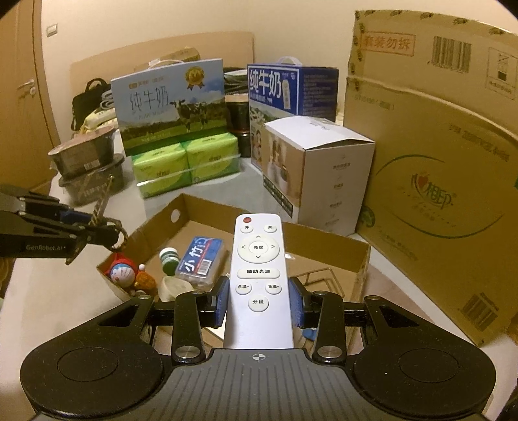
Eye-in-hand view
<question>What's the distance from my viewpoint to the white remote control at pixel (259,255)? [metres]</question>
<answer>0.157</answer>
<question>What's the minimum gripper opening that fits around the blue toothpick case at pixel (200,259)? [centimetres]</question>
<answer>5.7</answer>
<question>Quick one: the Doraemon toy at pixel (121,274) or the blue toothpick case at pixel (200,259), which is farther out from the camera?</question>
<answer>blue toothpick case</answer>
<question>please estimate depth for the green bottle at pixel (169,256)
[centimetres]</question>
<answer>35.4</answer>
